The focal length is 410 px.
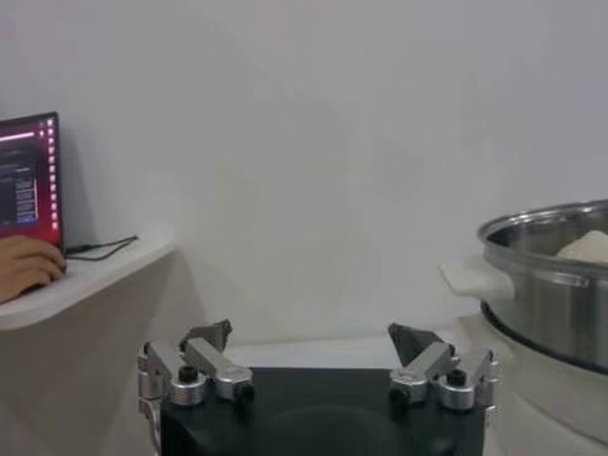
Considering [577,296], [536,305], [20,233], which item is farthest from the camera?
[20,233]

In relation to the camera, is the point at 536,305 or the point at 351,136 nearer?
the point at 536,305

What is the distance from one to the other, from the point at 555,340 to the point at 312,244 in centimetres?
44.5

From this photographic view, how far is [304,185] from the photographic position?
26.95 inches

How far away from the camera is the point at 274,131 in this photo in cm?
67.9

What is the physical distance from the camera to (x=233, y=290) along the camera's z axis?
72.8 cm

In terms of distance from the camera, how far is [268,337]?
733 mm

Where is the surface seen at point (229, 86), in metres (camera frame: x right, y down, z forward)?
(-0.125, -0.236, 0.678)

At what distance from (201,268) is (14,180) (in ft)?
1.200

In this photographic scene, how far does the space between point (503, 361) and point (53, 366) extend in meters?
0.835

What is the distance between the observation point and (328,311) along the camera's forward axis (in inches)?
27.94

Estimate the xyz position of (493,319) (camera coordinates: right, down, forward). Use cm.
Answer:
(16.3, 7.8, 35.2)

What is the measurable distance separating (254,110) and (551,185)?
483 millimetres

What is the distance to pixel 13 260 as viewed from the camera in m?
0.452

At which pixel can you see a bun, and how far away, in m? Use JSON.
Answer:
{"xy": [599, 249], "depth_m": 0.395}

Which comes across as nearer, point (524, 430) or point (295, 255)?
point (524, 430)

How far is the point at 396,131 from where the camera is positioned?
2.141 ft

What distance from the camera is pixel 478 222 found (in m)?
0.654
